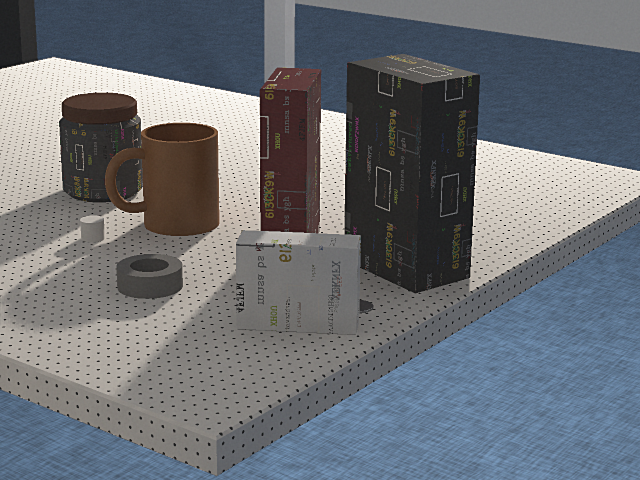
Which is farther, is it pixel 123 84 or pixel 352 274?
pixel 123 84

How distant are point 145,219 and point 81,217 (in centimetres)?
7.2

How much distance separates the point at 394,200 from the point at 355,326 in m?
0.133

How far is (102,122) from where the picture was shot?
1.335 m

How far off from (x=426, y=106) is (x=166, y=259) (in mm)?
254

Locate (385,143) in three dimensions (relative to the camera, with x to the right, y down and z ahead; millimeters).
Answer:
(54, -79, 1138)

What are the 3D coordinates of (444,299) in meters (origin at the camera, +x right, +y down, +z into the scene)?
(0.102, 0.049, 1.135)

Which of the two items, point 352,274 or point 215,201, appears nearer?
point 352,274

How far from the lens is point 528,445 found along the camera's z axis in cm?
251.5

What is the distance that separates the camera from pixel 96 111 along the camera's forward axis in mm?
1332

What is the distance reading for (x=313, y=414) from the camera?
39.11 inches

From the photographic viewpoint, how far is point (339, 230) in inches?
50.91

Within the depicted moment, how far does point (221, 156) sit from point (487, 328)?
159.5cm

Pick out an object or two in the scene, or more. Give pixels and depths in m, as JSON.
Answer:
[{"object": "cap", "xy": [92, 229], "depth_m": 1.251}, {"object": "box", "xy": [290, 151], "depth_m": 1.178}]

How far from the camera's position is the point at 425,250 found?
1138 mm

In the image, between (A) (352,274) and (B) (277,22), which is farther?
(B) (277,22)

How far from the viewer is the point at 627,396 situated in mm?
2708

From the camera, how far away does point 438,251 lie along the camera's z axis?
1148 millimetres
